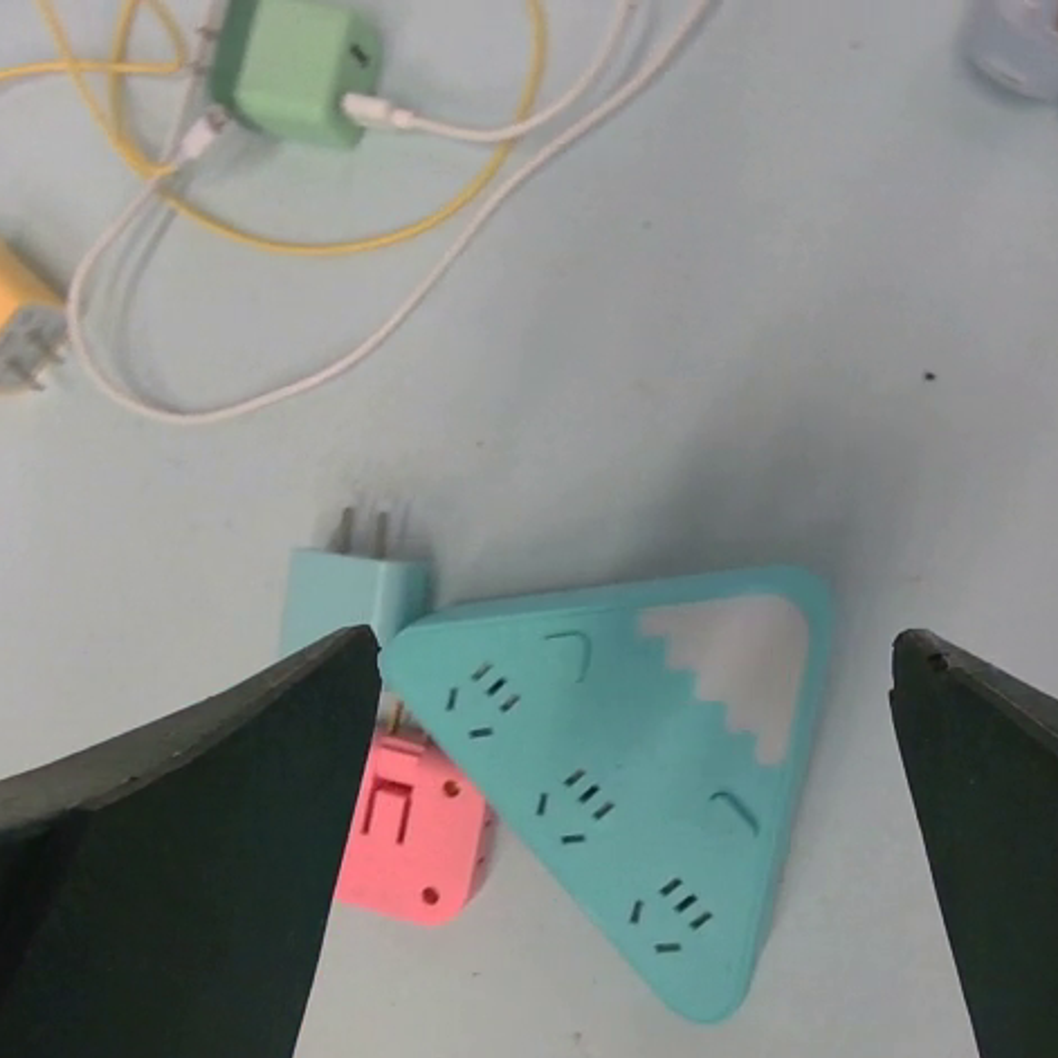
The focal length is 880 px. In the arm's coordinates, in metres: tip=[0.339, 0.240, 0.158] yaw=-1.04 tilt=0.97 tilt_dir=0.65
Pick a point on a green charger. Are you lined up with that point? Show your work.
Green charger: at (293, 57)
Going straight down, the gripper lands at: (693, 631)
Offset right in the picture ≈ -0.131 m
Offset up in the picture ≈ 0.188 m
Picture right, in the arm's axes = (cos(yaw), sin(yaw)) = (cos(-1.04), sin(-1.04)) = (0.506, -0.862)
Picture up, in the arm's axes = (-sin(yaw), cos(yaw)) = (0.862, 0.506)
Move = offset right × picture right + offset up × picture up = -0.131 × (0.506, -0.862) + 0.188 × (0.862, 0.506) = (0.096, 0.208) m
New position = tip + move = (0.339, 0.240) + (0.096, 0.208) = (0.435, 0.448) m
Distance to move = √(0.096² + 0.208²) = 0.229 m
Lined up (within 0.02 m)? 0.229 ≥ 0.02, so no
